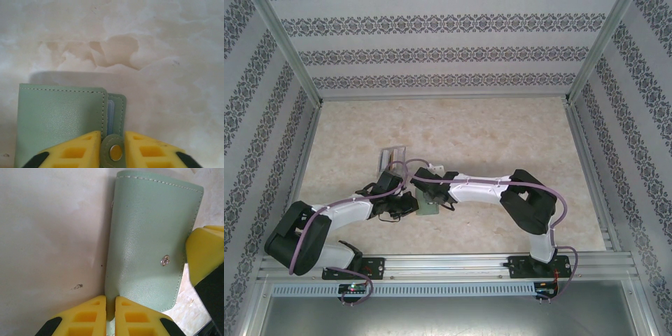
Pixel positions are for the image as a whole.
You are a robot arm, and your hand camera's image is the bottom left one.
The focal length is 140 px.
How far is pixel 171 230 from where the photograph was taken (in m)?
0.097

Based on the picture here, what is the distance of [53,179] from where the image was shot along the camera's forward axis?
0.059m

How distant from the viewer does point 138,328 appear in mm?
58

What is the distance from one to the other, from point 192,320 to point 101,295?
0.834ft

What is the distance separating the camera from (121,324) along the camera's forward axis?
59mm

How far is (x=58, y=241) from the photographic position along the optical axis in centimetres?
6.8

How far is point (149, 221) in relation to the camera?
8.4cm

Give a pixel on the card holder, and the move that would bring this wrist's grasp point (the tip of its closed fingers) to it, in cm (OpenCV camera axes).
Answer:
[147, 238], offset (2.3, -4.4, -0.6)

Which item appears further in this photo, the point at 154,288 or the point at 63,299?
the point at 154,288

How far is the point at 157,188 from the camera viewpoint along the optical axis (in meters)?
0.079

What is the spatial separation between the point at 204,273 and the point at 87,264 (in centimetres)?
7.1

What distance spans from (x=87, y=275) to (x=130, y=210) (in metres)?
0.045

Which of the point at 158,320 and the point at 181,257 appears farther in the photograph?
the point at 181,257

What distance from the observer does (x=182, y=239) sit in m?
0.107

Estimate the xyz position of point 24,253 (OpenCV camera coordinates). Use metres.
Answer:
(-0.038, 0.000, 0.060)

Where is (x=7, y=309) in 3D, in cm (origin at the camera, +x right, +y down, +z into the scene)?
(-4.7, 2.6, 6.3)
